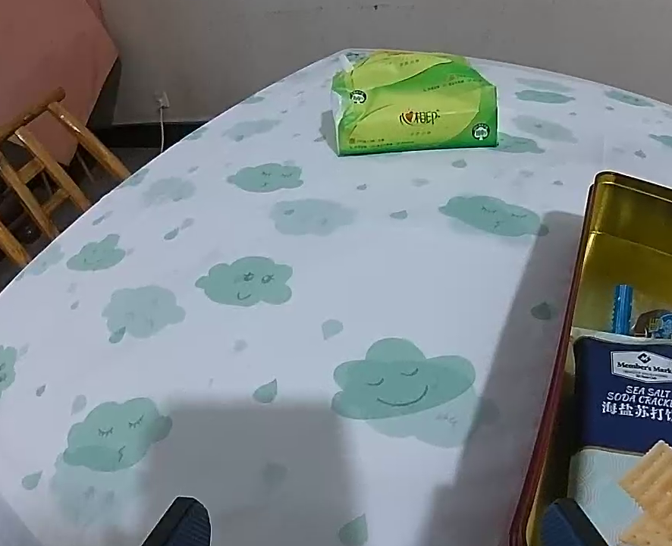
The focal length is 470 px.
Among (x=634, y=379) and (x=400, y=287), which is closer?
(x=634, y=379)

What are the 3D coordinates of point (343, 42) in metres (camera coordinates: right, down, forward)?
(0.011, -0.741, 1.364)

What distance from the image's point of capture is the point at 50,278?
0.339 metres

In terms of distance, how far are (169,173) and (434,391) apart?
0.344 meters

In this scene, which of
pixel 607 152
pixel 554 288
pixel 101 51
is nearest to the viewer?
pixel 554 288

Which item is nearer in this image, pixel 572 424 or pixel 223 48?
pixel 572 424

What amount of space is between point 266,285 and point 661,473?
22.7 centimetres

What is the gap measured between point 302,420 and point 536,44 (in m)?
1.211

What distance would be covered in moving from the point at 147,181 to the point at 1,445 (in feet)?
0.923

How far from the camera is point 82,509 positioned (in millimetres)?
182

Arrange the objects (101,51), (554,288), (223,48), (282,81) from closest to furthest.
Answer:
1. (554,288)
2. (282,81)
3. (223,48)
4. (101,51)

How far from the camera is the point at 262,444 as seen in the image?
19.7cm

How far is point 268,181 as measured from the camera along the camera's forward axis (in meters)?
0.377

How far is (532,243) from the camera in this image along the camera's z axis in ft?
0.900

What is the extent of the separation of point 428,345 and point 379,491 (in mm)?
79

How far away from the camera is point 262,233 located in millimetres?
320

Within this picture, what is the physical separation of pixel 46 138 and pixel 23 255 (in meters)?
1.240

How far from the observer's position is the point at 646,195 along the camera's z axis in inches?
9.18

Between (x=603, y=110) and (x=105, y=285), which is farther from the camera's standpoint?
(x=603, y=110)

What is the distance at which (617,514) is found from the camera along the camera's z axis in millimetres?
113

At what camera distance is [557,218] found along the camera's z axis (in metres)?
0.291

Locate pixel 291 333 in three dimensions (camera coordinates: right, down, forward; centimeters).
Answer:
(-2.3, 3.1, 24.5)

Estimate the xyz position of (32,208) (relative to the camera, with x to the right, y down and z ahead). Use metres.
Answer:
(-0.669, -0.181, 0.881)
